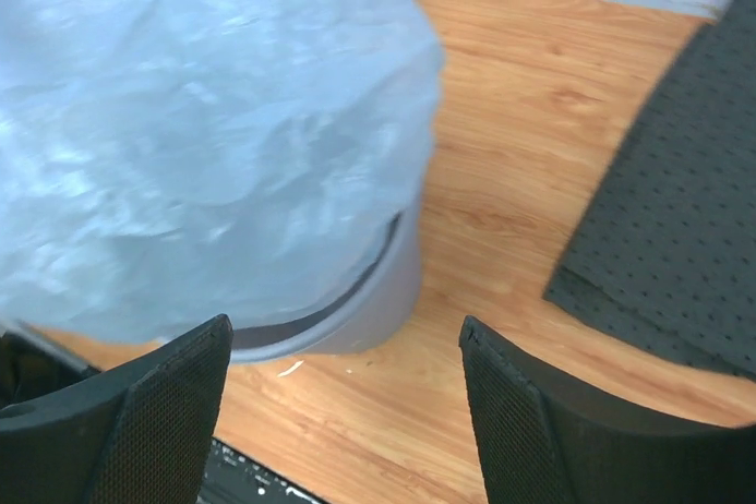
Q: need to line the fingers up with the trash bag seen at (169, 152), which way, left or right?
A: left
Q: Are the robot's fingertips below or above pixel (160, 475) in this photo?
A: above
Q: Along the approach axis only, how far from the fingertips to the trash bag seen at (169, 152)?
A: about 0.073 m
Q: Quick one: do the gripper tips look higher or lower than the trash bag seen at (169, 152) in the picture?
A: lower
